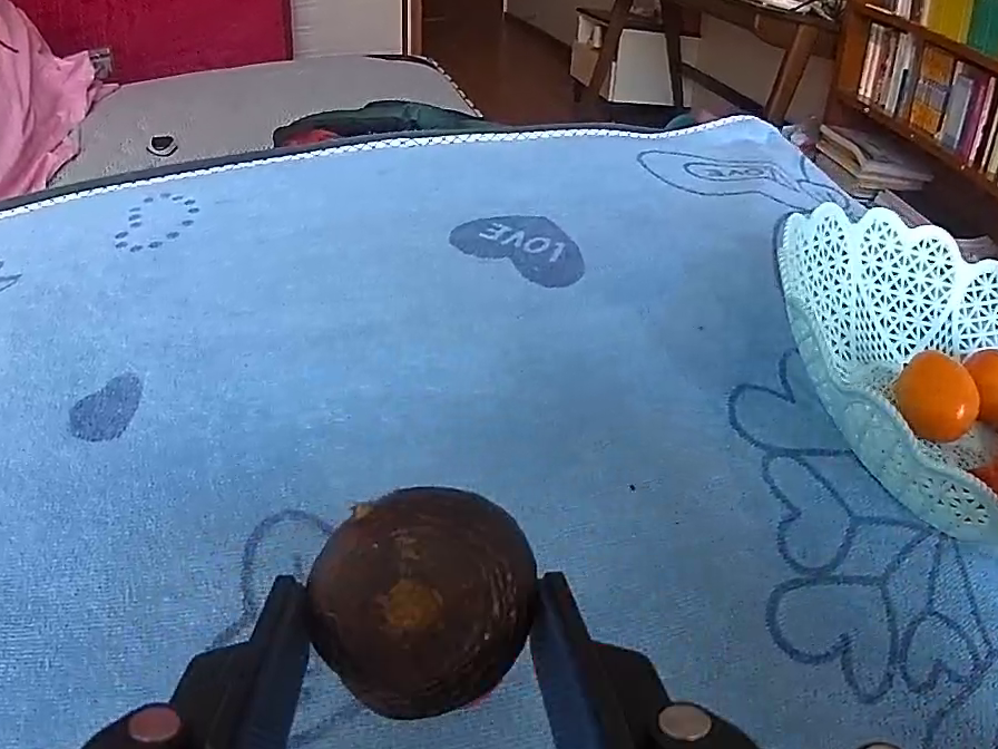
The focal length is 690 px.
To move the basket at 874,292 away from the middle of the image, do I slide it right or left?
right
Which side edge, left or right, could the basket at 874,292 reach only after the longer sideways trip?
left
